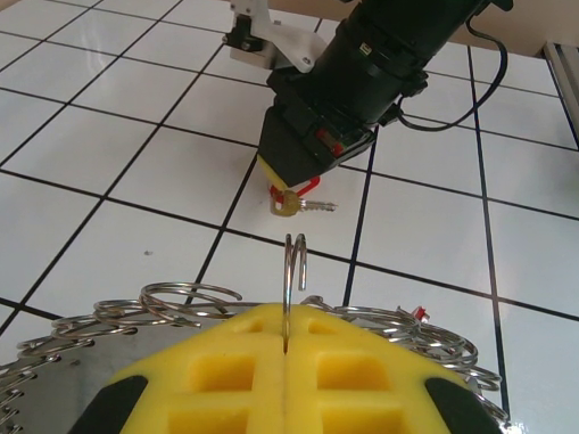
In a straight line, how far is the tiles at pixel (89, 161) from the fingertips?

Distance is 13.3 in.

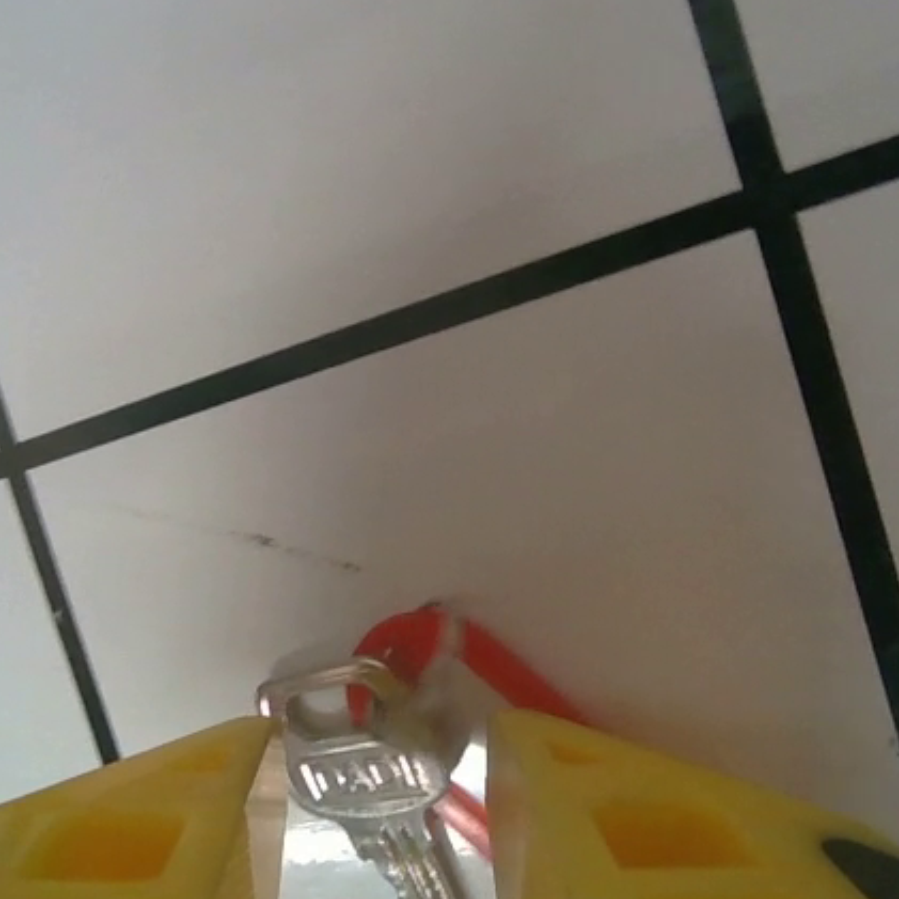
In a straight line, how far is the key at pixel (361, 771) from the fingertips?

Distance is 0.5 in.

